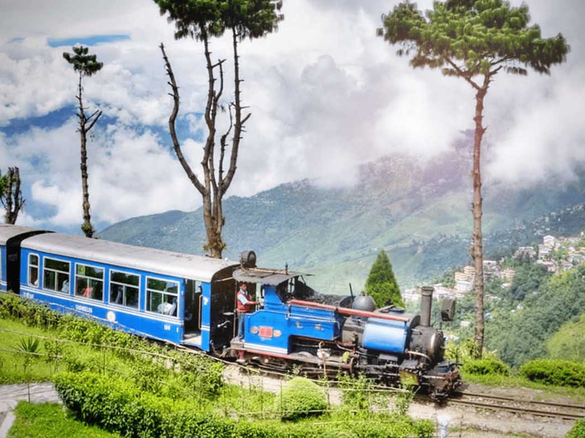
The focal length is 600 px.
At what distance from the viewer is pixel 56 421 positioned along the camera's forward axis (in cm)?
1170

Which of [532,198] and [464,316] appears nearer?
[464,316]

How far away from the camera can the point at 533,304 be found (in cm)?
3088

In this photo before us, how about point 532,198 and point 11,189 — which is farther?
point 532,198

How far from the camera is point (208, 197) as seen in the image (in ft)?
66.5

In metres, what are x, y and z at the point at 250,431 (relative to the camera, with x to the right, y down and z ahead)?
(-0.75, 3.82, 10.77)

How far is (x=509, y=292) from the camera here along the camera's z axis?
33.8 metres

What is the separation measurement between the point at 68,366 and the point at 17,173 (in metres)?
16.7

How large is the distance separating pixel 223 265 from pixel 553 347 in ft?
55.1

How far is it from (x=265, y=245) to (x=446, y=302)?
63995mm

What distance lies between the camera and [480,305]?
58.1 ft

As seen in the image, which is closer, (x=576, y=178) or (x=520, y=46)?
(x=520, y=46)

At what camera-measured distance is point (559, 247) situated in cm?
3789

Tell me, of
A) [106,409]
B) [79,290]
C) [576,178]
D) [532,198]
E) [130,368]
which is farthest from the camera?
[532,198]

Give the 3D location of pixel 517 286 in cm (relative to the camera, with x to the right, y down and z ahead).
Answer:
(1248, 377, 3358)

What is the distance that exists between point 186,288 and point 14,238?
23.2ft

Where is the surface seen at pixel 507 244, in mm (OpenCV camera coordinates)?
(16978, 2021, 47778)

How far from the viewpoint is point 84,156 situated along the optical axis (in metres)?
22.9

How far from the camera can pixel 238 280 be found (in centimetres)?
1517

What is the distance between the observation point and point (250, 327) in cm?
1532

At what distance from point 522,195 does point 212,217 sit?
45269 millimetres

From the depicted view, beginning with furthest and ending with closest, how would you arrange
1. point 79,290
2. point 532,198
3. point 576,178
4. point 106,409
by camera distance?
1. point 532,198
2. point 576,178
3. point 79,290
4. point 106,409

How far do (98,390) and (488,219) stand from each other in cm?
5523
